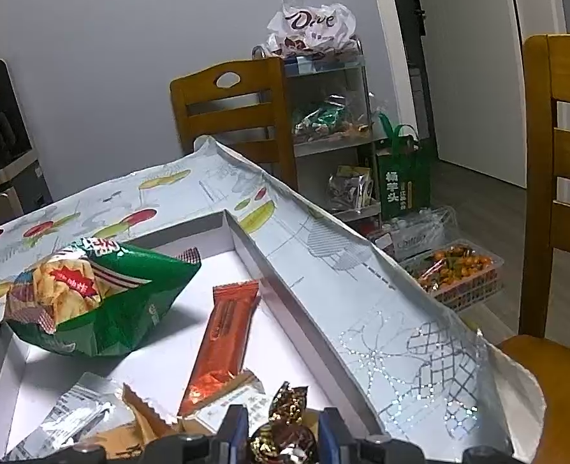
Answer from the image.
The range from the camera to the point at x=393, y=120 is 1.77 m.
The range from the camera to the point at x=451, y=133 is 2.85 m.
The range from the camera to the point at x=308, y=260 is 0.33 m.
The range from the camera to the point at x=246, y=223 is 0.46 m.
The range from the camera to the point at x=479, y=95 is 2.49 m.
The range from the camera to the point at x=415, y=59 is 2.85 m.
